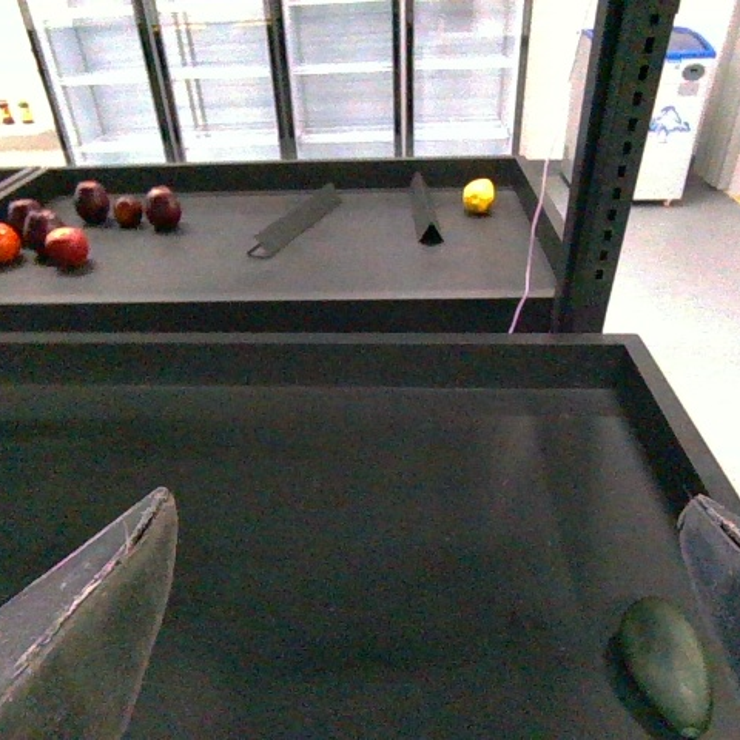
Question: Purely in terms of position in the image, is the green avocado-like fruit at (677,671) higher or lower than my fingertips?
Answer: Lower

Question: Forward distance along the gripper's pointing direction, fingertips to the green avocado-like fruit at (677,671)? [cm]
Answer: About 19.9 cm

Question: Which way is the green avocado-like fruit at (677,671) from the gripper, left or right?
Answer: Right

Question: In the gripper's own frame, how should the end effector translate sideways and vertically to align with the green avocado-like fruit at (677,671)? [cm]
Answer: 20.8 cm to the right, then 33.5 cm down

